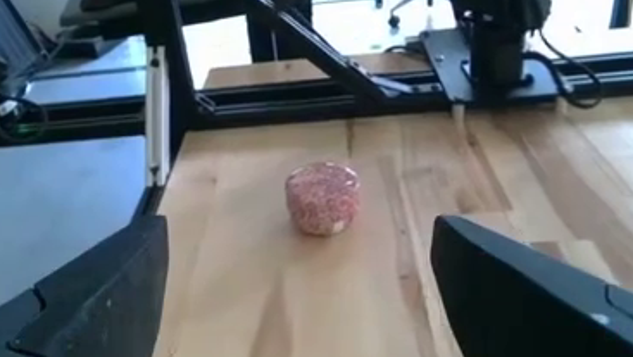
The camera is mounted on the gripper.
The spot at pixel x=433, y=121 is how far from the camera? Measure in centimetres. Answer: 62 centimetres
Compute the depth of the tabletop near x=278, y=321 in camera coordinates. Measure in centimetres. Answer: 41 centimetres
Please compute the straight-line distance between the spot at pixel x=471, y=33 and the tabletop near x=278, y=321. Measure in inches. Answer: 15 inches
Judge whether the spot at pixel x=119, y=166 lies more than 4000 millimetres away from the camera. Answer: no
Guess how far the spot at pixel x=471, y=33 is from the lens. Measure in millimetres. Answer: 624 millimetres
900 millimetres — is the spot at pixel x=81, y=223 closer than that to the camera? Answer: no
